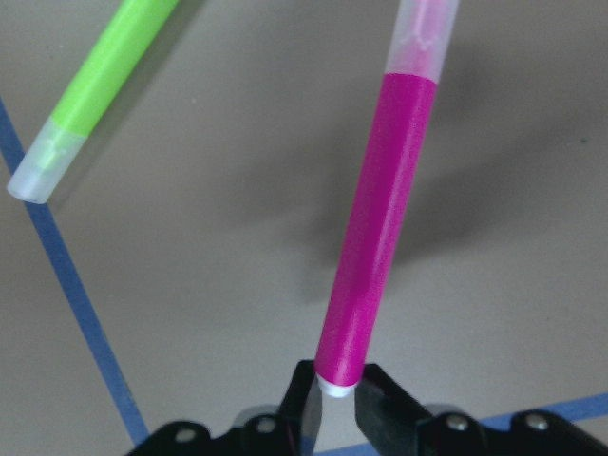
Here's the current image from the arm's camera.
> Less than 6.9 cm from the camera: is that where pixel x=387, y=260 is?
no
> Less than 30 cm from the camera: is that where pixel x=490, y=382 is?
yes
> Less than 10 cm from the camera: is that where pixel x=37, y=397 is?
no
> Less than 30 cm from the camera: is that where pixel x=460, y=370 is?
yes
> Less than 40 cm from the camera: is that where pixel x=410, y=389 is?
yes
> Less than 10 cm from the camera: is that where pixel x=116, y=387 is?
no
